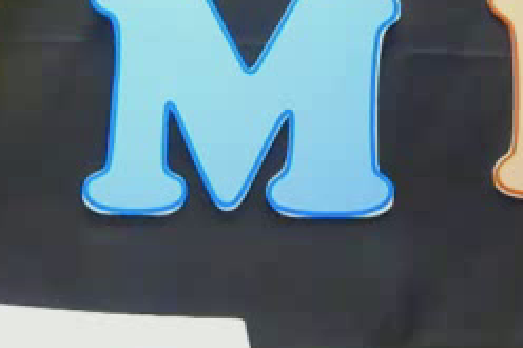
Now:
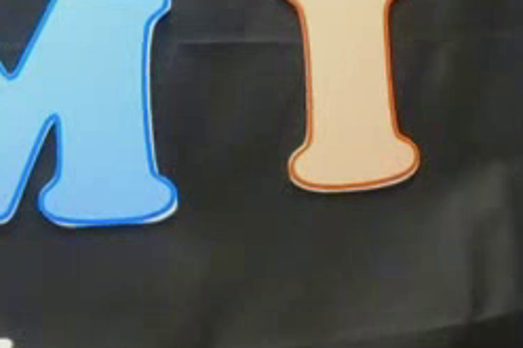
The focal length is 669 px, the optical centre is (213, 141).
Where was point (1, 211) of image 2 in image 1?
[229, 199]
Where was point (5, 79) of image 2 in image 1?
[244, 73]
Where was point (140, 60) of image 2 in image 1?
[370, 64]
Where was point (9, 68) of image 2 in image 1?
[248, 63]
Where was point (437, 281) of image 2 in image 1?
out of view
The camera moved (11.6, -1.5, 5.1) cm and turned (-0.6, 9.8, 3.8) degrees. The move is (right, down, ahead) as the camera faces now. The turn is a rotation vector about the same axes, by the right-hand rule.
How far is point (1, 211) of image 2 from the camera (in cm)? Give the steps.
Same point in image 1: (229, 199)
Lens distortion: too large to triangulate
Depth ≈ 63.8 cm
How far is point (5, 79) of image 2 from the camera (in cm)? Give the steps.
Same point in image 1: (244, 73)
Lens distortion: too large to triangulate
Depth ≈ 63.8 cm
